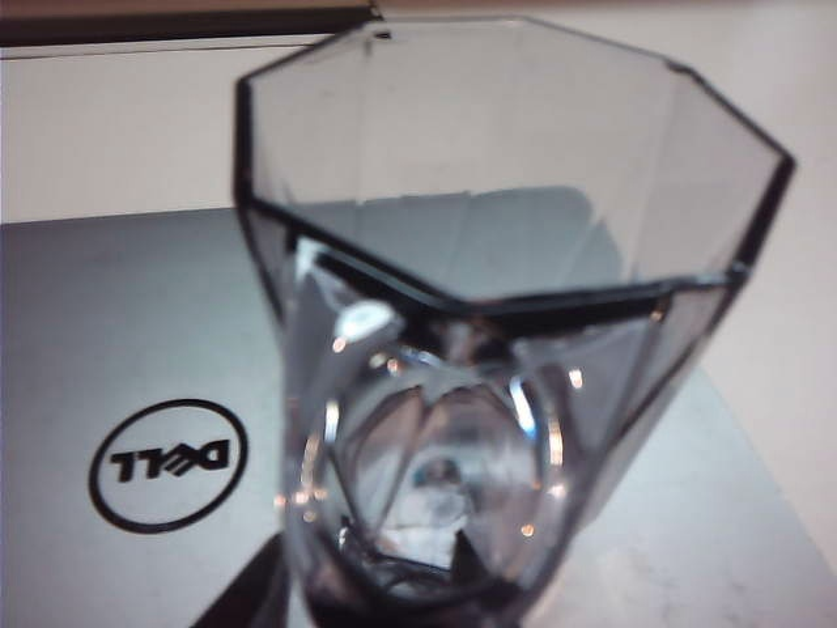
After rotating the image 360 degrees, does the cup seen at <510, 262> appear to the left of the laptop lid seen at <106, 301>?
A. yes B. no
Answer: B
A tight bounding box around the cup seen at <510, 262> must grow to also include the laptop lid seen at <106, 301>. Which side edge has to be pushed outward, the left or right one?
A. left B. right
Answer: A
